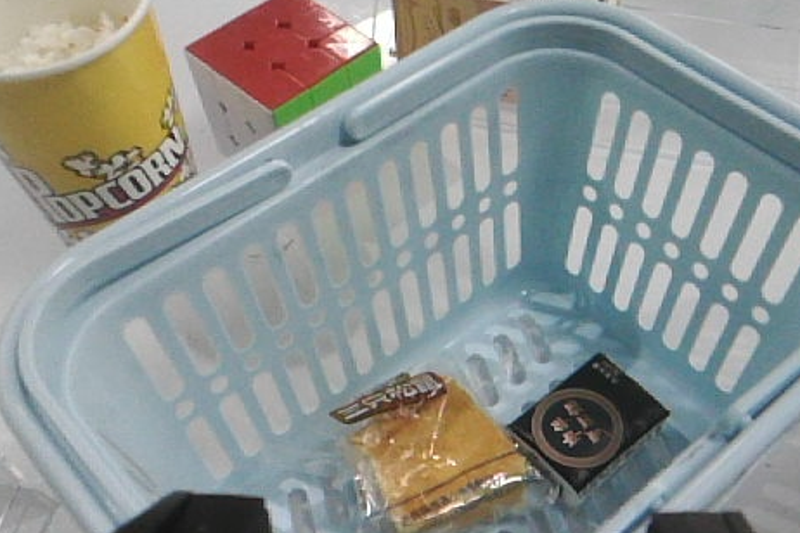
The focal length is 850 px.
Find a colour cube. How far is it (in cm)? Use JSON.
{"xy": [283, 57], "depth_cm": 52.3}
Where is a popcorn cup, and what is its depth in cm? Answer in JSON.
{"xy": [56, 70], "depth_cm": 39.9}
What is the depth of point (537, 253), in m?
0.52
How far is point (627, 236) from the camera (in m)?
0.46
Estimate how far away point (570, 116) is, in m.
0.43
